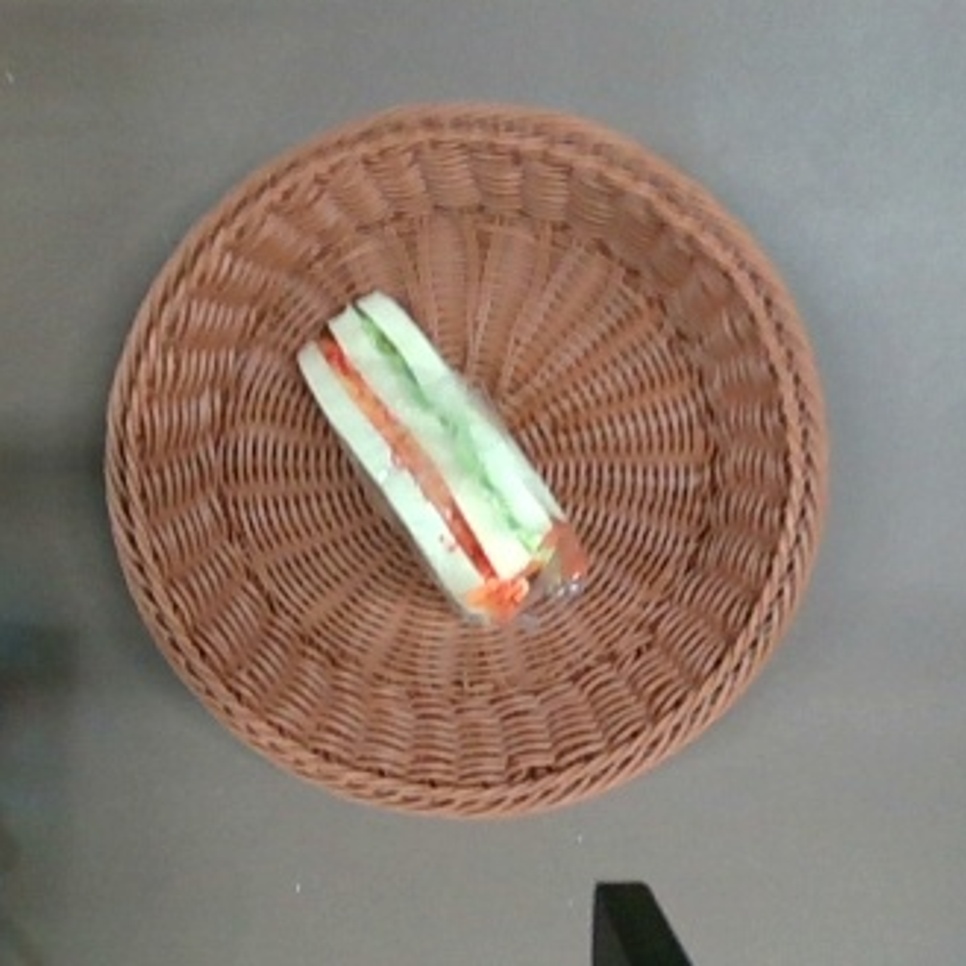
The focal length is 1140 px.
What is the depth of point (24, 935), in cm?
57.4
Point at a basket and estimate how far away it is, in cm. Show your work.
Position in the image: (714, 588)
Endpoints: (107, 460), (823, 460)
Apparent span = 823 - 107 = 716 px
Physical span ~ 29.1 cm
Distance from the camera = focal length * physical span / apparent span = 1140 * 29.1 / 716 = 46.3 cm
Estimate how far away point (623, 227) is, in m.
0.465
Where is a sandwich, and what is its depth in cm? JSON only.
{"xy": [444, 456], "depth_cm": 41.9}
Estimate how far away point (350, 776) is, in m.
0.492
